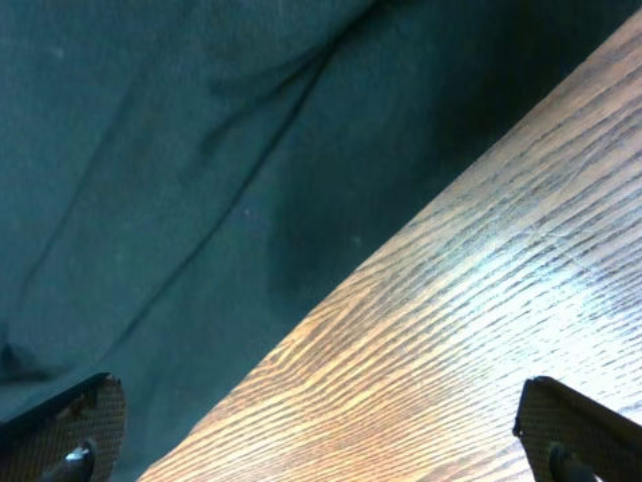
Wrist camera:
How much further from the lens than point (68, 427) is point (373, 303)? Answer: Point (373, 303) is 9.6 centimeters farther back.
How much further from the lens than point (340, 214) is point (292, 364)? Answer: Point (292, 364) is 4.2 centimeters farther back.
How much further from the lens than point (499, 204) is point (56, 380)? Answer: Point (56, 380) is 12.3 centimeters farther back.
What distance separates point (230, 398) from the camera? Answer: Roughly 22.4 centimeters.
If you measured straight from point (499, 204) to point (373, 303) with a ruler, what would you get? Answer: Somewhere around 6.1 centimeters.
